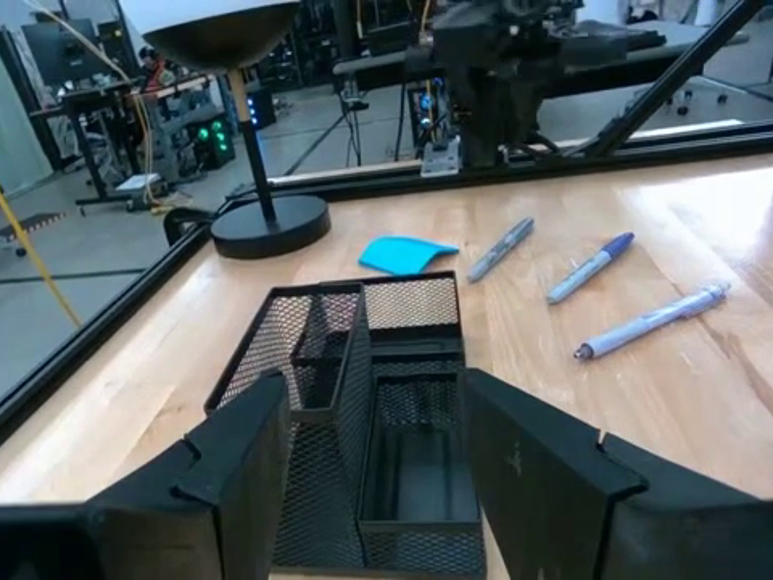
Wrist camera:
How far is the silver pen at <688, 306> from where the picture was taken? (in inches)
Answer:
14.5 inches or so.
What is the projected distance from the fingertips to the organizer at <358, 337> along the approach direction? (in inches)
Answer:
About 6.2 inches along the axis.
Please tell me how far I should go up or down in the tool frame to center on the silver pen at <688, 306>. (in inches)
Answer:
The gripper should go 3.1 inches down.
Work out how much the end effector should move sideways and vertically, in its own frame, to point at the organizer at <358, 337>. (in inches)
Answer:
The gripper should go 0.3 inches to the right and 2.4 inches down.
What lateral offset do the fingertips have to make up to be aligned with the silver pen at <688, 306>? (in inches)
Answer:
9.9 inches to the right.
